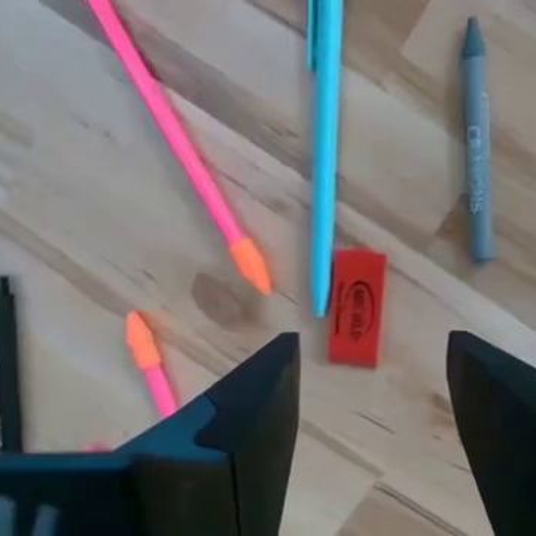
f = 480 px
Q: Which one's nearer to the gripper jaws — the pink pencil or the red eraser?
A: The red eraser
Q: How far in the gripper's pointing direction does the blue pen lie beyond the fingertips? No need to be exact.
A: Approx. 4 inches
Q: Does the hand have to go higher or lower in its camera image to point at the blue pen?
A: Up
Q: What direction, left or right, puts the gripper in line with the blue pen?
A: Left
